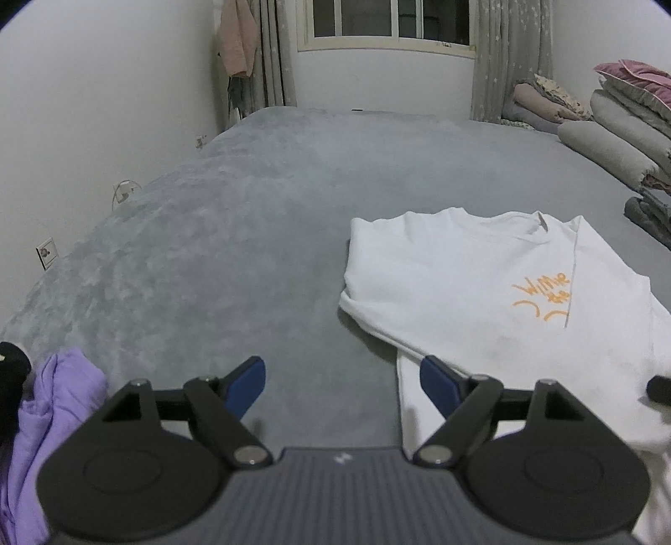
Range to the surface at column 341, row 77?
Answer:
198.6 centimetres.
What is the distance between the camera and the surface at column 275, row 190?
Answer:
48.3 centimetres.
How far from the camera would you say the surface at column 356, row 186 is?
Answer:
49.3 centimetres.
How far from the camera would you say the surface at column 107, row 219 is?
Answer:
41.6 centimetres.
